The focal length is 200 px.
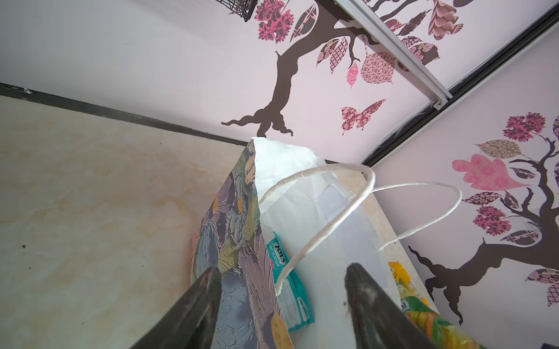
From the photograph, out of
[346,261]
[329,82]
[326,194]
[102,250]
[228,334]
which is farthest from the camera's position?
[329,82]

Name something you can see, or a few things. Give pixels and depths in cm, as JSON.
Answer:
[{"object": "teal packet", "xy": [288, 287], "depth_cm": 28.2}]

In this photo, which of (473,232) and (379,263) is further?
(473,232)

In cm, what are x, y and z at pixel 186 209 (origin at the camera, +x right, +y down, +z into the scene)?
(-19.9, 7.9, 40.3)

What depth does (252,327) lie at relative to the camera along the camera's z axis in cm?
16.7

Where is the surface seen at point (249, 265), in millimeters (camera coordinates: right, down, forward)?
(-31, 82, 177)

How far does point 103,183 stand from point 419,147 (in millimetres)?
1012

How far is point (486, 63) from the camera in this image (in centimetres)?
68.0

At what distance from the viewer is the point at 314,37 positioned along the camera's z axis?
0.477 meters

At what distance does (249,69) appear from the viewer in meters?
0.490

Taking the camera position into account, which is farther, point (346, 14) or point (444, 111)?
point (444, 111)

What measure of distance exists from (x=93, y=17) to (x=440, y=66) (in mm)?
892

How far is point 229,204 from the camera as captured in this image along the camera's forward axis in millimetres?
237

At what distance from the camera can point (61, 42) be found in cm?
34.7

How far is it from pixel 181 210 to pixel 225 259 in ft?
0.747

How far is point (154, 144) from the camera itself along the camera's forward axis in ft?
1.460

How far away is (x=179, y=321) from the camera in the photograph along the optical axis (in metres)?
0.062

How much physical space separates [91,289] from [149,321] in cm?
8.7
